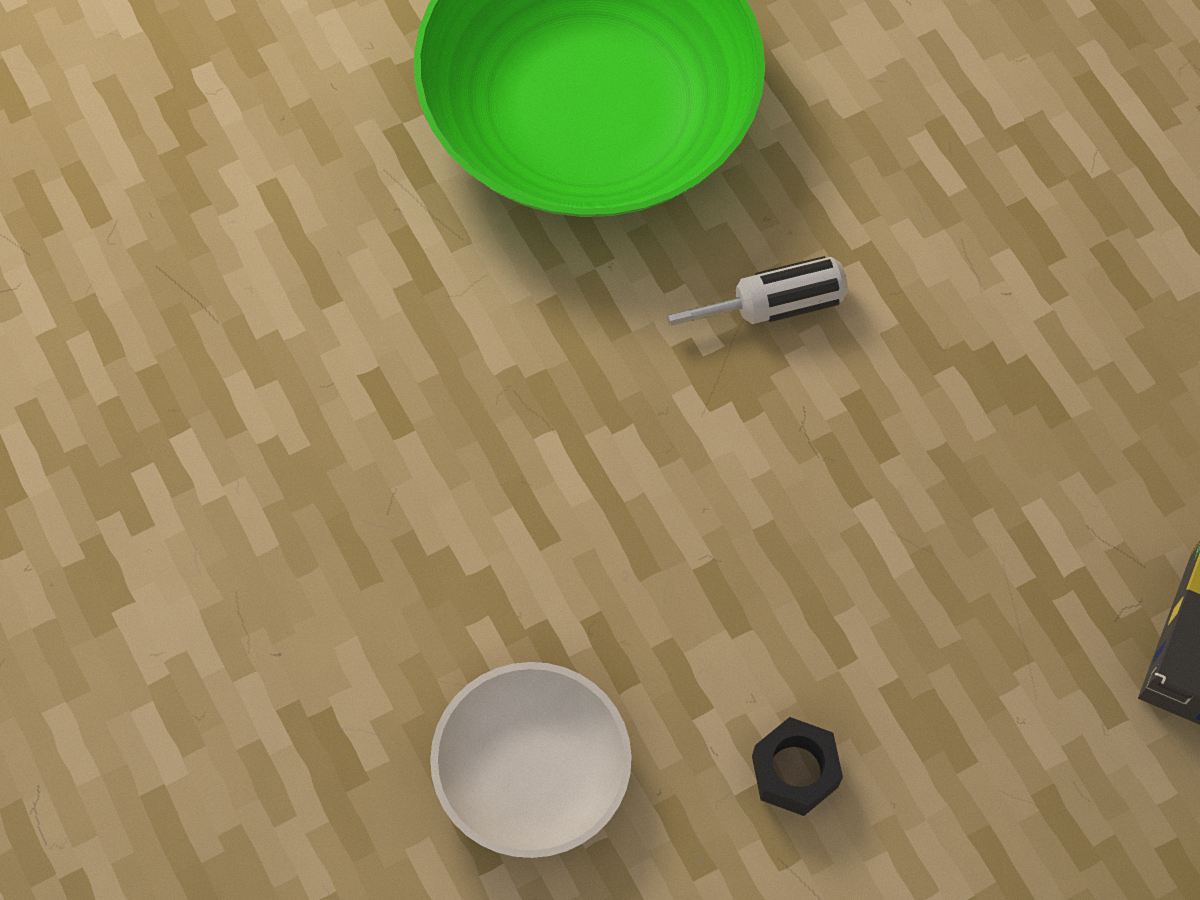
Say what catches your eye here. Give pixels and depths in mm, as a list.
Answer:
- screwdriver (779,293): 963 mm
- bowl (589,95): 1020 mm

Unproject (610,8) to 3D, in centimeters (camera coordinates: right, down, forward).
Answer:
(0.5, -20.6, 103.5)

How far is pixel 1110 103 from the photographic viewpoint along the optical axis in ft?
3.37

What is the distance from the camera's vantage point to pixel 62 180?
1.00 metres

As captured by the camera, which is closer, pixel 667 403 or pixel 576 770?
pixel 576 770

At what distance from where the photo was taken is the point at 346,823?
890 mm

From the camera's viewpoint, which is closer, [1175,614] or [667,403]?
[1175,614]

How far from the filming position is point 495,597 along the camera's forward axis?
0.93 meters

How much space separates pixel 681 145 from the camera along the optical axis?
100.6cm

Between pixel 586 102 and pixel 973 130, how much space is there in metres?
0.18

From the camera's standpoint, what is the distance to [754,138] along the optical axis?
101.7 centimetres

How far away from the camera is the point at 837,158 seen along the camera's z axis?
39.91 inches

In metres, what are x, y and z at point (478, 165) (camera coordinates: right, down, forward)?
(-0.054, -0.126, 0.984)

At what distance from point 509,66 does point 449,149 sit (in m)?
0.08

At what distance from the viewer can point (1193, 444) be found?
96.0 centimetres

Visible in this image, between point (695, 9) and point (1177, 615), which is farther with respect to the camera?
point (695, 9)

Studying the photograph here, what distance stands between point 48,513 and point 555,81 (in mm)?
301

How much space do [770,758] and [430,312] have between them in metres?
0.25
